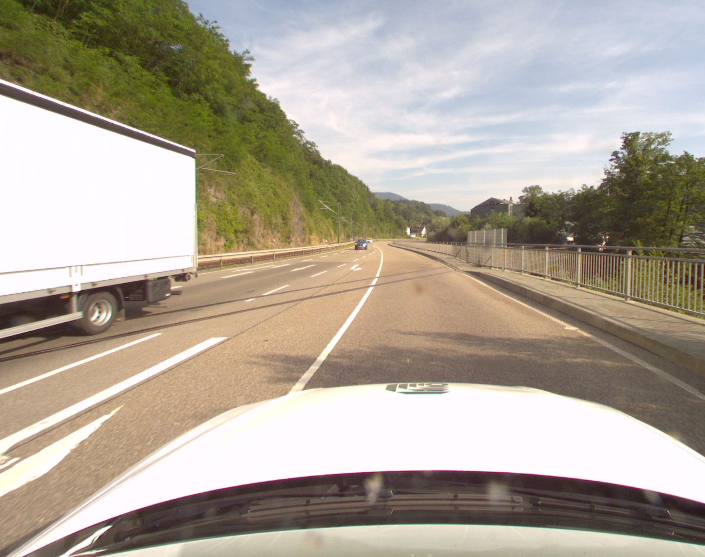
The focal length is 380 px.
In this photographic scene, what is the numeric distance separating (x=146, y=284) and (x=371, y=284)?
6938mm

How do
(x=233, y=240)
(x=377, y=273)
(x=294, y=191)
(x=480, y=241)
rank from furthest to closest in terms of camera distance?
(x=294, y=191) > (x=233, y=240) > (x=480, y=241) > (x=377, y=273)

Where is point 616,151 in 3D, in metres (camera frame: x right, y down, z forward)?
(40.49, -18.97, 51.48)

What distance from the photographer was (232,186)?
1569 inches

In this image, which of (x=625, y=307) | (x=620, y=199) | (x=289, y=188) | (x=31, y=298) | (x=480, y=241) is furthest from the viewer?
(x=289, y=188)

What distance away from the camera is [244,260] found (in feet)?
97.5

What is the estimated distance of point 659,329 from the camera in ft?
17.0

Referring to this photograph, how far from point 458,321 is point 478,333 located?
2.93 ft

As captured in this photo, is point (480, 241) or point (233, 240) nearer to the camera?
point (480, 241)

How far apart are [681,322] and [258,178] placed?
49523mm

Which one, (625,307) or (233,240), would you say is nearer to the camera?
(625,307)

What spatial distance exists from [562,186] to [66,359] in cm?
6592

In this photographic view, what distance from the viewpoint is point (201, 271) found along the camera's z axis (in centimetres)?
1007

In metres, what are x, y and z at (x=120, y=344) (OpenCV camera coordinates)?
(-3.58, 0.99, 6.86)

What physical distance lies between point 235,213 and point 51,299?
108 ft

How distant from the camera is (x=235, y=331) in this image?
736 cm

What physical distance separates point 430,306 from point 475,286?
3993 mm

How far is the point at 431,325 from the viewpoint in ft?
22.8

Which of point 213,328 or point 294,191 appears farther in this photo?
point 294,191

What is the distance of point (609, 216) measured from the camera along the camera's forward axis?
50.8 metres

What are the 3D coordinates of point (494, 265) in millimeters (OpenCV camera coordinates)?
(7251, -626, 18453)

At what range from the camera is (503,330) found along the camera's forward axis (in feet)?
20.9

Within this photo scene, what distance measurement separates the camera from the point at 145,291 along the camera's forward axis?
8.57 m
